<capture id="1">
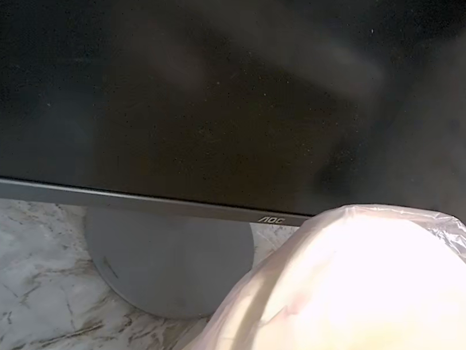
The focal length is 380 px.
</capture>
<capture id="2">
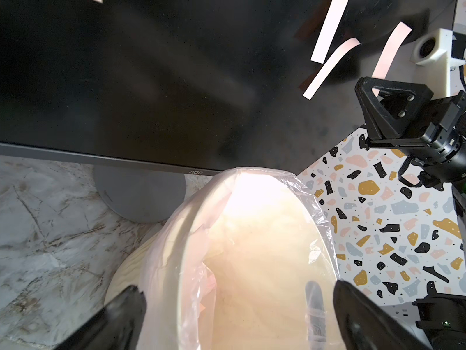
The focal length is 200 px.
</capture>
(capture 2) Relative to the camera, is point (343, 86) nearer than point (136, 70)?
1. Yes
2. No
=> 2. No
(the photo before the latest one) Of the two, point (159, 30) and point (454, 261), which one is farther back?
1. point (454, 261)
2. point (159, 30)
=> 1. point (454, 261)
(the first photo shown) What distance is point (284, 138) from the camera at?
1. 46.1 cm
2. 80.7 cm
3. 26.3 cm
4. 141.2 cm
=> 3. 26.3 cm
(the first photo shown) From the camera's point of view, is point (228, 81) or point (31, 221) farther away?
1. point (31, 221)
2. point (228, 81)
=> 1. point (31, 221)
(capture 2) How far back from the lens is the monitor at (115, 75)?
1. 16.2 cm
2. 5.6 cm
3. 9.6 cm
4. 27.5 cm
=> 1. 16.2 cm
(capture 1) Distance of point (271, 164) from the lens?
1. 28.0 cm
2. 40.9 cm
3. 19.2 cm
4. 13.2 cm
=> 1. 28.0 cm
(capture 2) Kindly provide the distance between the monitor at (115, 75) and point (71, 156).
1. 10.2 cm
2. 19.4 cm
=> 1. 10.2 cm
